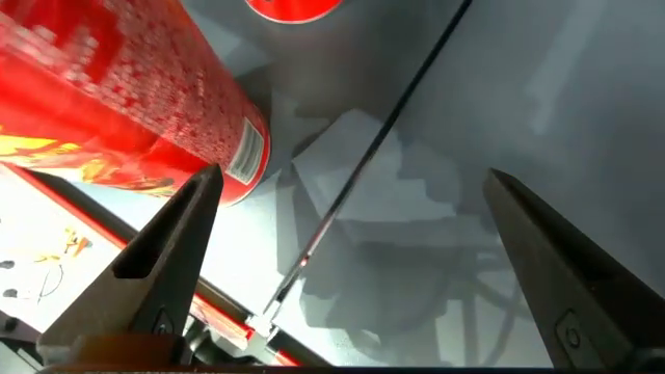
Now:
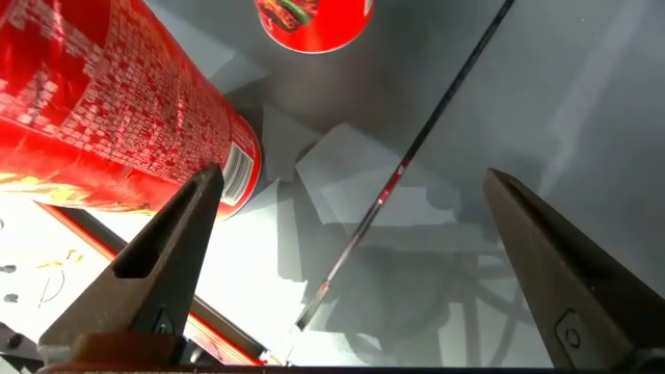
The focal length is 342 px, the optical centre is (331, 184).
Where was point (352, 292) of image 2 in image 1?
[350, 287]
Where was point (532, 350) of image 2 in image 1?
[531, 345]
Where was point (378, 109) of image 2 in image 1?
[377, 103]
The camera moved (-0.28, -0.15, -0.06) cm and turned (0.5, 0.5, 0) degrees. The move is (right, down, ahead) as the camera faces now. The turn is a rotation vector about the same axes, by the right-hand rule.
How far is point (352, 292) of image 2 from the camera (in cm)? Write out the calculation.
Same point in image 1: (350, 287)
Lens distortion: small
Corrected for the turn = (350, 287) rotated by (-0.5, -0.5, 0) degrees = (347, 290)
Parallax in x = 347 − 352 = -5 px, too small to triangulate
Depth by eye ≈ 17.8 cm
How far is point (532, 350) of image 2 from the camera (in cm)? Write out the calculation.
Same point in image 1: (531, 345)
Lens distortion: small
Corrected for the turn = (531, 345) rotated by (-0.5, -0.5, 0) degrees = (528, 348)
Parallax in x = 528 − 532 = -4 px, too small to triangulate
Depth by eye ≈ 16.8 cm
